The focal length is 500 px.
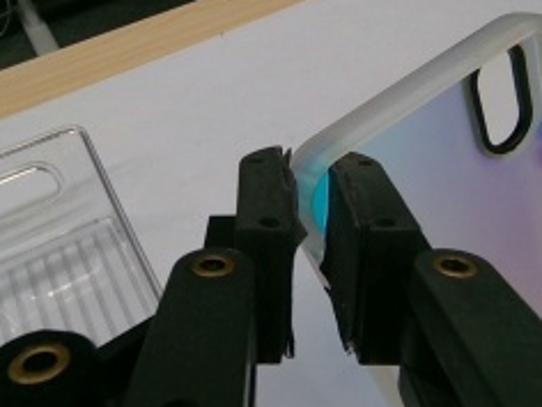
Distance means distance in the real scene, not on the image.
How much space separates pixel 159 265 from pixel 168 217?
3.5 cm

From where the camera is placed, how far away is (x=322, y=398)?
23.9 centimetres

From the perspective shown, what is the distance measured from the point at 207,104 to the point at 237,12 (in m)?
0.162

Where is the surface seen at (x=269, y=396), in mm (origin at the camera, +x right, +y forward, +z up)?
(0, 240, -92)

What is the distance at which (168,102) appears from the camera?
0.379 m

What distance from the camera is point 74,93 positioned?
390mm

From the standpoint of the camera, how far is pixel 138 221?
0.310m

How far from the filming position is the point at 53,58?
1.482 feet

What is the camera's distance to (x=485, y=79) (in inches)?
15.05

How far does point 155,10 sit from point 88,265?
153.7 cm

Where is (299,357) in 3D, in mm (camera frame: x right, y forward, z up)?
(15, 253, -77)

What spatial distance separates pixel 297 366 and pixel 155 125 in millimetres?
205

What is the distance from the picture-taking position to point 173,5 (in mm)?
1652

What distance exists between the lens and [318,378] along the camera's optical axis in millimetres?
245

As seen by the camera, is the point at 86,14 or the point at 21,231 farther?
the point at 86,14

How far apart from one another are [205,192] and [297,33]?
18.7cm

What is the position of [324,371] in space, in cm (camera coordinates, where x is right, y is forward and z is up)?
(2.7, 24.7, -8.3)

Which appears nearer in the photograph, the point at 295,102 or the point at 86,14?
the point at 295,102

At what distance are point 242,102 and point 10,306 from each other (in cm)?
20.7

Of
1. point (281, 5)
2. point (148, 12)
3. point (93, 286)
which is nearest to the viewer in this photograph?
point (93, 286)

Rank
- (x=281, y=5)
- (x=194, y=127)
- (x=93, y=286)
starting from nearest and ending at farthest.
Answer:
(x=93, y=286), (x=194, y=127), (x=281, y=5)

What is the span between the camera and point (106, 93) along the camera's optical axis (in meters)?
0.389

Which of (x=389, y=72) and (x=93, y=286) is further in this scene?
(x=389, y=72)
